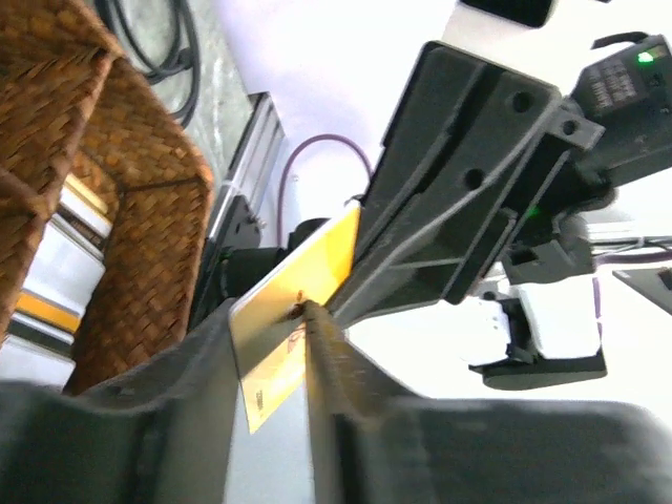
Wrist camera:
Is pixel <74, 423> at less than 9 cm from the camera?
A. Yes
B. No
A
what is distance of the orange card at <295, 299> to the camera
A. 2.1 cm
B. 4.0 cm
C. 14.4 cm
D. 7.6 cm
C
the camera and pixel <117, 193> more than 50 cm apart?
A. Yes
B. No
B
